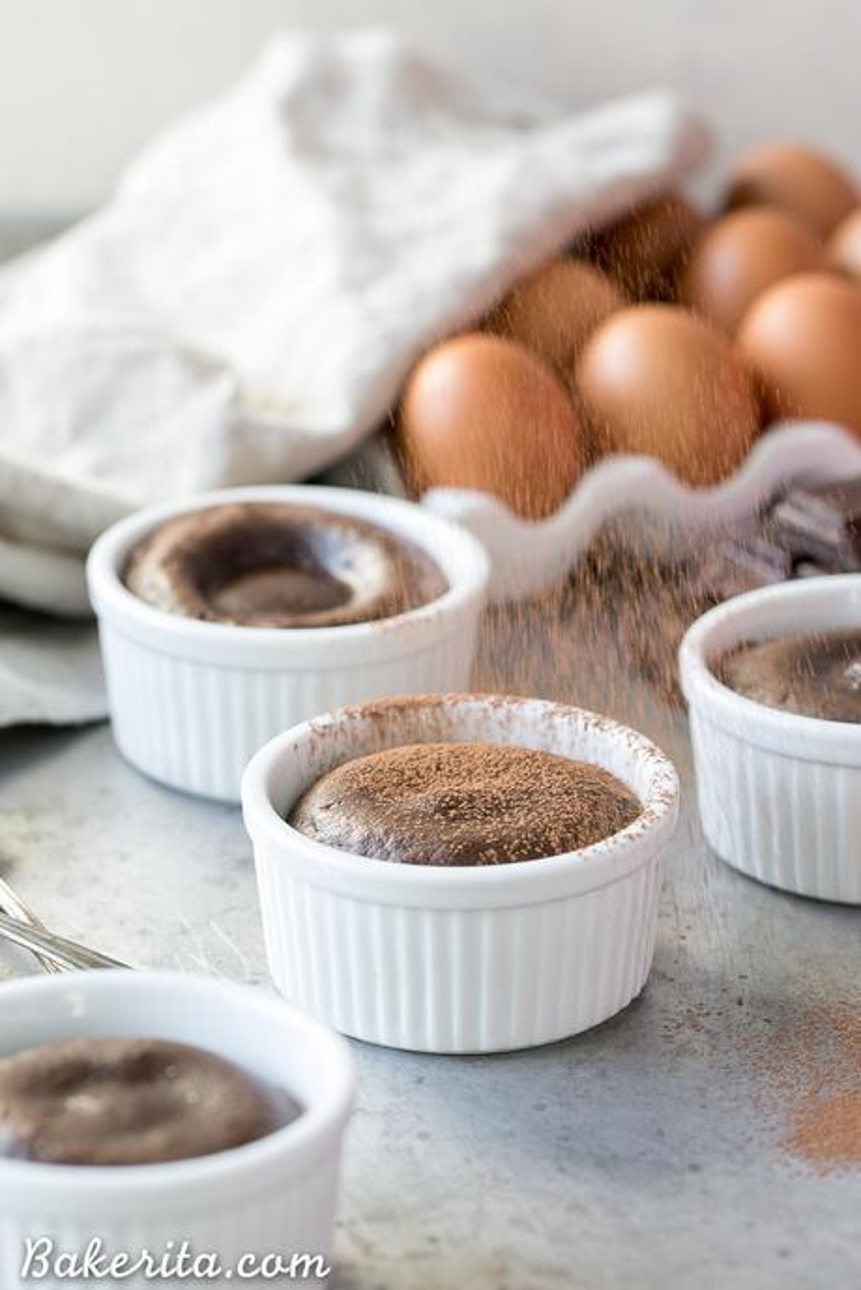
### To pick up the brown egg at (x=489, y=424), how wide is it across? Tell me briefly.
Just about 1.6 inches.

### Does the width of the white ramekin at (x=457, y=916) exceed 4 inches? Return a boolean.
False

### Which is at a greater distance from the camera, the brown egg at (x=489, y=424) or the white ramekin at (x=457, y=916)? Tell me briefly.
The brown egg is farther.

